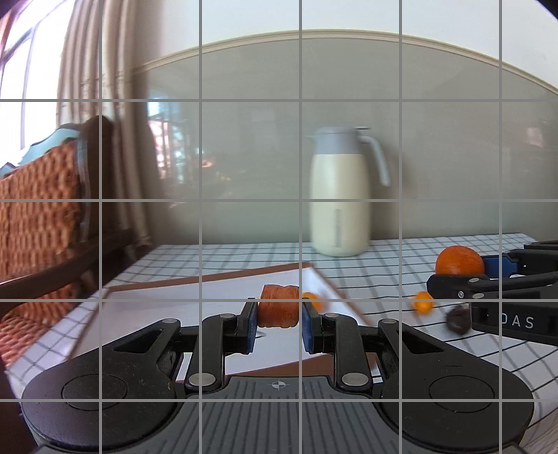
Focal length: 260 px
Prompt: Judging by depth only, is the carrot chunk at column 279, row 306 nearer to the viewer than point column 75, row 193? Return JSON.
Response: {"result": true}

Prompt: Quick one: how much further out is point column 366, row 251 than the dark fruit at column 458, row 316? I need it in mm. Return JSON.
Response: {"result_mm": 309}

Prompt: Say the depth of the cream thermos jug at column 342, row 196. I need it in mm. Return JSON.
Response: {"result_mm": 517}

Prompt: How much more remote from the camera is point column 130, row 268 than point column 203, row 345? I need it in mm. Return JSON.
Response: {"result_mm": 472}

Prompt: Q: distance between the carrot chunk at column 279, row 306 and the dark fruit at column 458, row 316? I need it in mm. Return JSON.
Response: {"result_mm": 274}

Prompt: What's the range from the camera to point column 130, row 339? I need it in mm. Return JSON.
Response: {"result_mm": 76}

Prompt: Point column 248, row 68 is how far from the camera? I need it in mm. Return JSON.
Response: {"result_mm": 583}

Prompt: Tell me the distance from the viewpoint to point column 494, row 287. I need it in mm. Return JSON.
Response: {"result_mm": 109}

